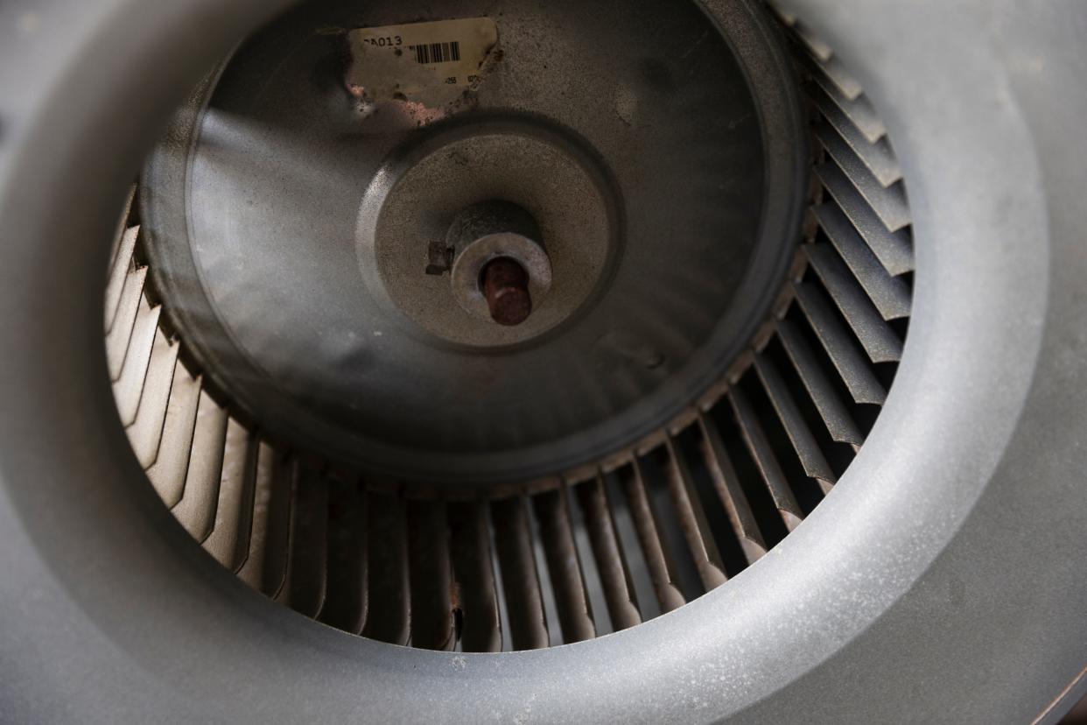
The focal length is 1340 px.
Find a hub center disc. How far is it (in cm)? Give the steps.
Location: (468, 184)
Opposite edges: (360, 251), (614, 197)
Size in pixels = √((614 − 360)² + (251 − 197)²) = 260 px
Physical size ≈ 7.8 cm
Depth = focal length × physical size / size in pixels = 1340 × 7.8 / 260 = 40.2 cm
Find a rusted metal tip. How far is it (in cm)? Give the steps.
Location: (507, 292)
Opposite edges: (497, 259), (515, 324)
Size in pixels = √((515 − 497)² + (324 − 259)²) = 67 px
Physical size ≈ 1.9 cm
Depth = focal length × physical size / size in pixels = 1340 × 1.9 / 67 = 38.0 cm
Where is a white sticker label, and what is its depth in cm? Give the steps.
Location: (421, 59)
Opposite edges: (347, 72), (494, 48)
Size in pixels = √((494 − 347)² + (72 − 48)²) = 149 px
Physical size ≈ 4.2 cm
Depth = focal length × physical size / size in pixels = 1340 × 4.2 / 149 = 37.8 cm
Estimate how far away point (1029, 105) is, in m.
0.31
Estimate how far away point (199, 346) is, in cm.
43.6
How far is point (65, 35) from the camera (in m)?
0.30
